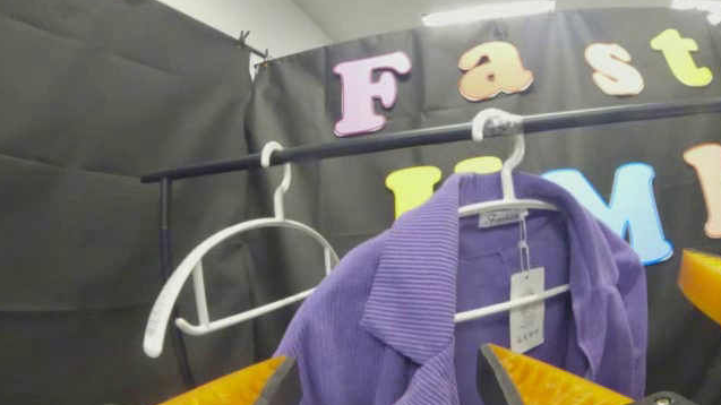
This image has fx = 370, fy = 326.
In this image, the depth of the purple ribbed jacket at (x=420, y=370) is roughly 8.2 inches.
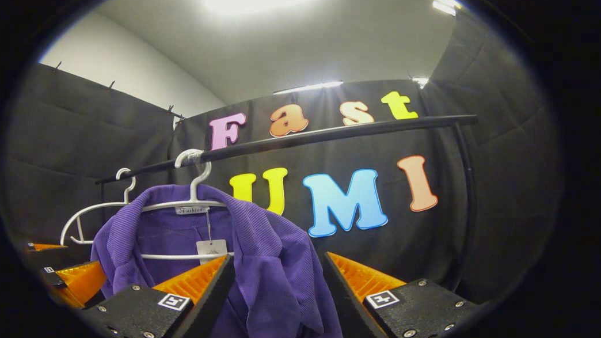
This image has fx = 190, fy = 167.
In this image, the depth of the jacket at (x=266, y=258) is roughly 9.7 inches.
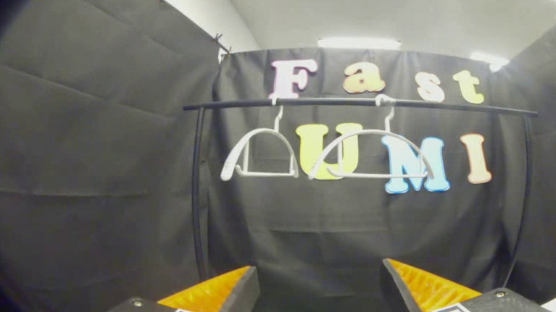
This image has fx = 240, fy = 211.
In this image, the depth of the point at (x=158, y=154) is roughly 41.8 inches.
